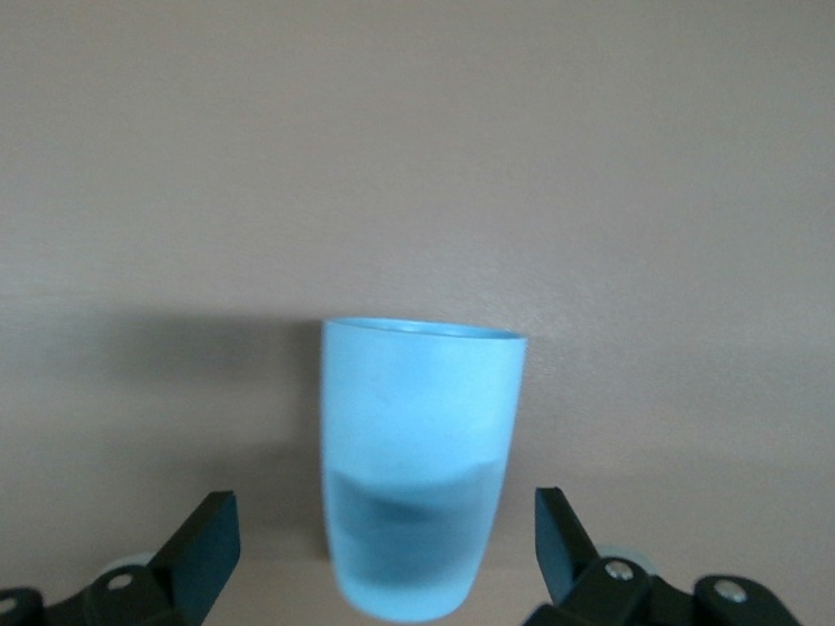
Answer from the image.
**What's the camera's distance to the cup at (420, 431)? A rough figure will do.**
about 165 millimeters

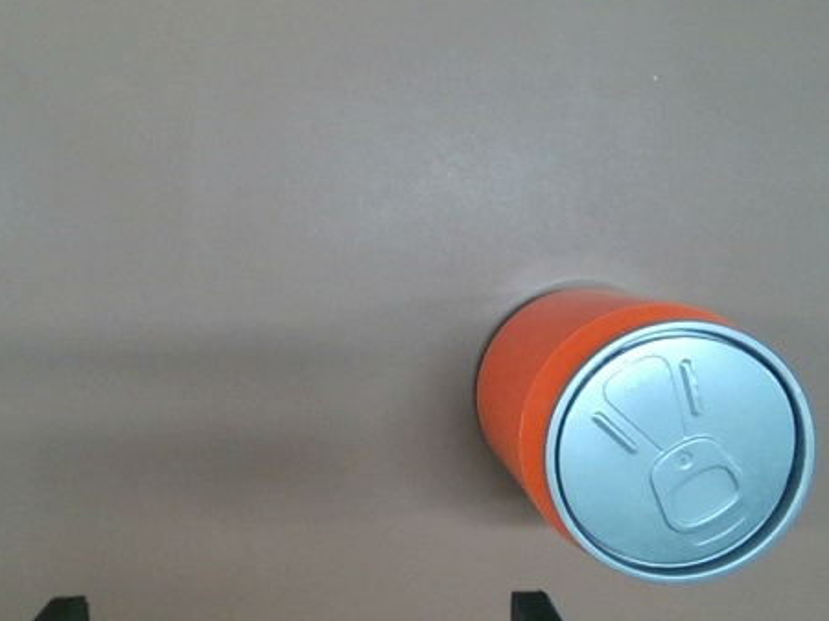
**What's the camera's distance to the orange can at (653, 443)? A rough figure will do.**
about 438 millimeters

